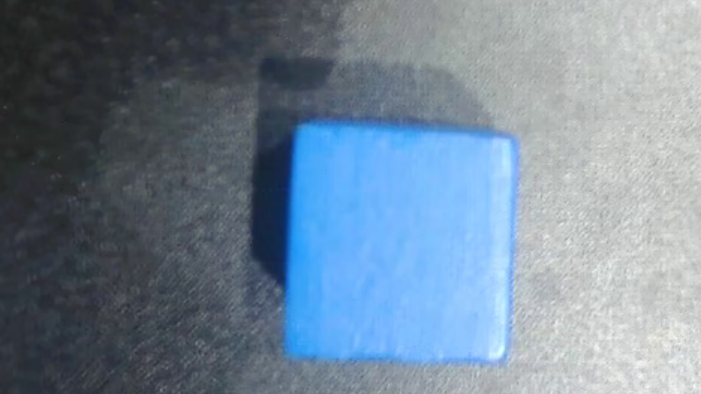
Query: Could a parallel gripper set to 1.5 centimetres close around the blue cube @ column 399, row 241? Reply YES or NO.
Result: NO.
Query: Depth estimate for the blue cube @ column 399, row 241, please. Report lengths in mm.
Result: 125 millimetres.
